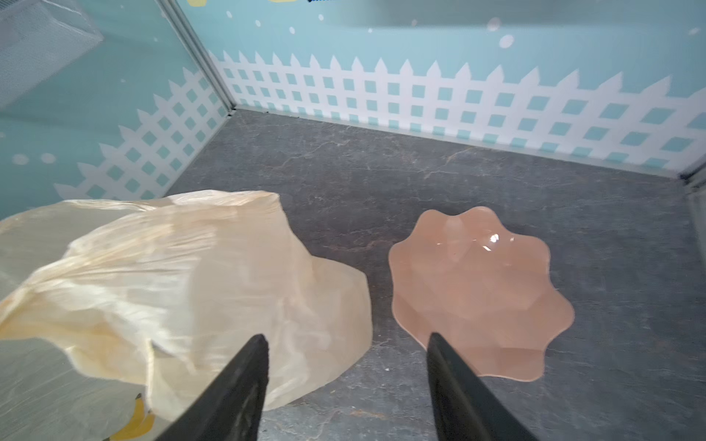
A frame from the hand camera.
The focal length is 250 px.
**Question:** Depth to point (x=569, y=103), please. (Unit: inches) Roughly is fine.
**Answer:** 19 inches

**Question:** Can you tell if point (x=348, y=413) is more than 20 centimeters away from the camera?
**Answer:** yes

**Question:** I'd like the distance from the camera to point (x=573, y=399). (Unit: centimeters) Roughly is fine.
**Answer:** 34 centimeters

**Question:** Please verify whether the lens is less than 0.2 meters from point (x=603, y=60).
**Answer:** no

